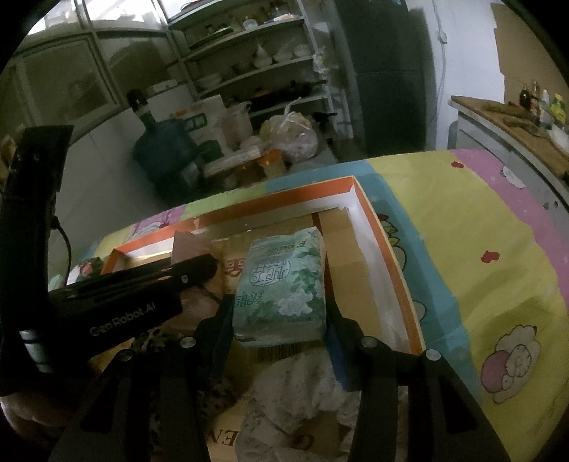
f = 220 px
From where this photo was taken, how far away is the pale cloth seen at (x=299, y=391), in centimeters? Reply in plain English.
That's 8.7 centimeters.

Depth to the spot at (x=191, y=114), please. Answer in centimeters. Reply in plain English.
I'd say 93.1 centimeters.

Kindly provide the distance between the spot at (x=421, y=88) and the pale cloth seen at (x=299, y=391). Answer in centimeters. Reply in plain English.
Roughly 197.3 centimeters in a straight line.

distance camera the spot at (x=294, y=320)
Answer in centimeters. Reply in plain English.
The camera is 9.2 centimeters from the spot at (x=294, y=320).

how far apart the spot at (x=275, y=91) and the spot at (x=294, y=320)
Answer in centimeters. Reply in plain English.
Close to 184.0 centimeters.

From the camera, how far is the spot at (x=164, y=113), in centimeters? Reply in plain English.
Roughly 98.1 centimeters from the viewpoint.

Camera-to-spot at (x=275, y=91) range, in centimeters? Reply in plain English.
Roughly 144.5 centimeters.

